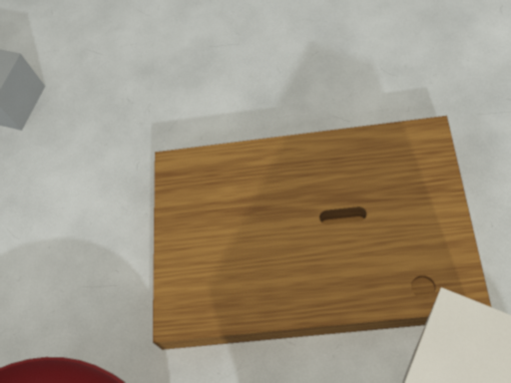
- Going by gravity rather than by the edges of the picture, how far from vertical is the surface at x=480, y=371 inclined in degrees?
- 90°.
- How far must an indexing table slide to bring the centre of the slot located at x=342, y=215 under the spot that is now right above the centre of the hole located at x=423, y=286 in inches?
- 2 in.
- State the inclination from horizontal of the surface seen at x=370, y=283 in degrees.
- 0°.
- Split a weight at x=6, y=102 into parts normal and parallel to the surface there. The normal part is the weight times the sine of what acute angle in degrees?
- 0°.
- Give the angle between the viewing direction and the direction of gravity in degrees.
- 27°.
